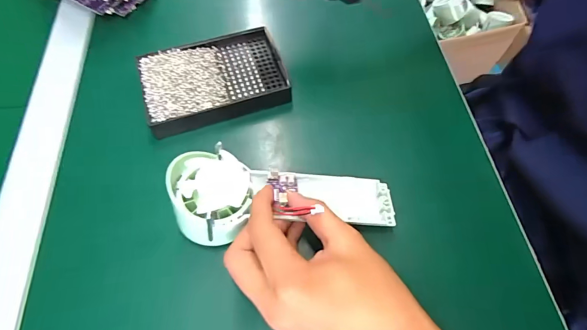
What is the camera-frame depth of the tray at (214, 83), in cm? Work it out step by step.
Edges: (143, 99), (282, 62)
Actual span across the view ≈ 14.4 cm
Span in pixels = √((282 - 143)² + (99 - 62)²) = 144 px
Focal length ≈ 330 px
Distance from the camera = focal length · actual span / span in pixels = 330 · 14.4 / 144 = 33.0 cm
